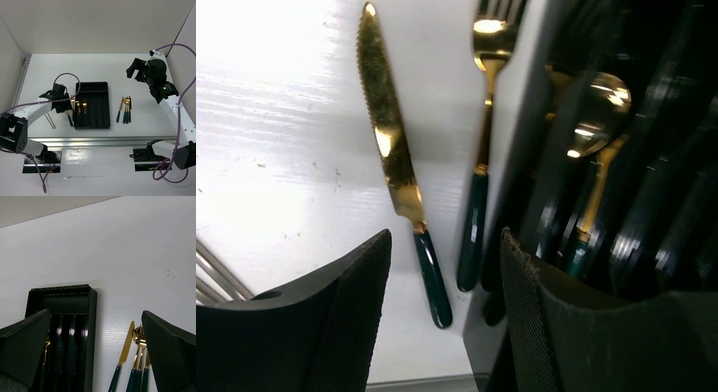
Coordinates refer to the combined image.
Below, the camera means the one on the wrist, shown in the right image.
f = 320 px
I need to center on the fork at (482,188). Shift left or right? Right.
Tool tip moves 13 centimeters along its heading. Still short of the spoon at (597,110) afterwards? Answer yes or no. No.
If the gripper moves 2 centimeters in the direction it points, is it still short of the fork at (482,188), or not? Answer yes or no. Yes.
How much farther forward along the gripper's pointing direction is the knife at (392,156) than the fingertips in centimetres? Around 3.9 centimeters.
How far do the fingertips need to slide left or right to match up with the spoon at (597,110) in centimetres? Right by 7.6 centimeters.
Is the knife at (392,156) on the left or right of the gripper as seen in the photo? Left.
